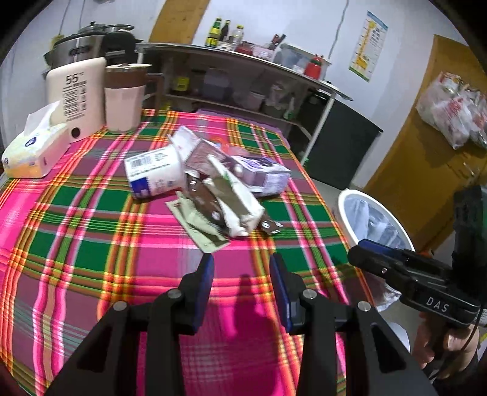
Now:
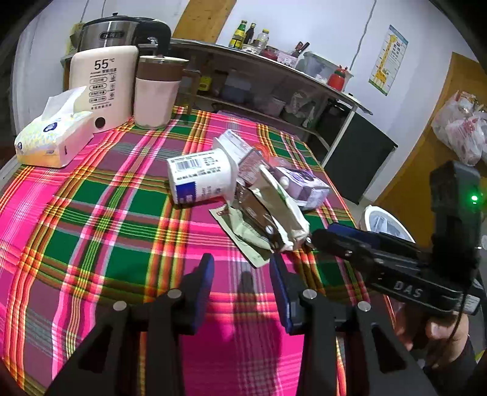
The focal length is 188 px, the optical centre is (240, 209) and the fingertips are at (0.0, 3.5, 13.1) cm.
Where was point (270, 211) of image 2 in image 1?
[219, 198]
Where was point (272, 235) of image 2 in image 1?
[220, 221]
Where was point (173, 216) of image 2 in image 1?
[133, 210]
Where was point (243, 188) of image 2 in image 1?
[194, 178]
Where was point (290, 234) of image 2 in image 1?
[240, 219]
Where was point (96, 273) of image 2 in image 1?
[68, 264]
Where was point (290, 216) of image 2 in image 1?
[238, 201]
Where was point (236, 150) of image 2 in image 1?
[187, 143]
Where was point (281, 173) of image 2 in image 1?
[235, 161]
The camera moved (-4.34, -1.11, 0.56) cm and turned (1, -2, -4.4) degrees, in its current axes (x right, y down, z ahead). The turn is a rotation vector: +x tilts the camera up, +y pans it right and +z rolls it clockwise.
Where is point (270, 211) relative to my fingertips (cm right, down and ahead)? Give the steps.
Same point in image 1: (219, 198)
Lens distortion: small
Corrected for the turn = (219, 198) rotated by (-1, 2, 4.4) degrees = (226, 200)
Parallax in x = 226 − 270 = -44 px
Pixels from centre = 226 − 240 = -14 px
Depth = (focal length × move right − pixels from centre × move ahead) / parallax = (188 × (-4.34) − (-14) × 0.56) / (-44) = (-815.92 − (-7.84)) / (-44) = -808.08 / (-44) = 18.4 cm
Right of the camera = (x − centre x) × depth / focal length = (270 − 240) × 18.4 / 188 = 2.9 cm
Down from the camera = (y − centre y) × depth / focal length = (211 − 209) × 18.4 / 188 = 0.2 cm
Offset = (right, down, depth) − fingertips = (2.9, 0.2, 18.4) − (0.0, 3.5, 13.1) = (2.9, -3.3, 5.3) cm
Between the fingers? no
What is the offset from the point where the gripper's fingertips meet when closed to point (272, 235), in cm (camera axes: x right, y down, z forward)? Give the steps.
Same point in image 1: (220, 221)
Lens distortion: small
Corrected for the turn = (220, 221) rotated by (-1, 2, 4.4) degrees = (226, 223)
Parallax in x = 226 − 272 = -46 px
Pixels from centre = 226 − 240 = -14 px
Depth = (focal length × move right − pixels from centre × move ahead) / parallax = (188 × (-4.34) − (-14) × 0.56) / (-46) = (-815.92 − (-7.84)) / (-46) = -808.08 / (-46) = 17.6 cm
Right of the camera = (x − centre x) × depth / focal length = (272 − 240) × 17.6 / 188 = 3.0 cm
Down from the camera = (y − centre y) × depth / focal length = (235 − 209) × 17.6 / 188 = 2.4 cm
Offset = (right, down, depth) − fingertips = (3.0, 2.4, 17.6) − (0.0, 3.5, 13.1) = (3.0, -1.1, 4.5) cm
Between the fingers? no
